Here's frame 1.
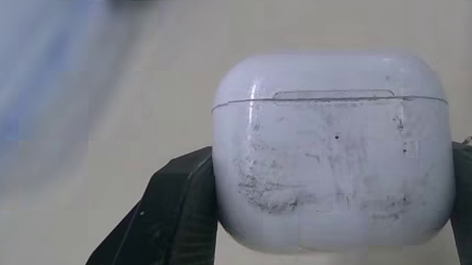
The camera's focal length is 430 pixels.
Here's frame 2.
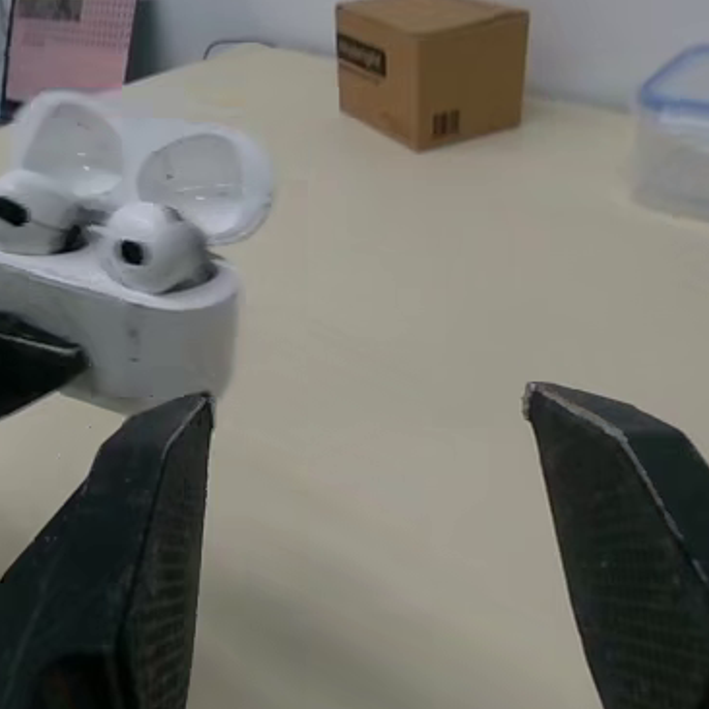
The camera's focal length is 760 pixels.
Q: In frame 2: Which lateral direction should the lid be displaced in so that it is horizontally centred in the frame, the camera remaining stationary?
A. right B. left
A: A
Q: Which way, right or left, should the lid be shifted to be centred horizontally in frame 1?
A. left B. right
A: A
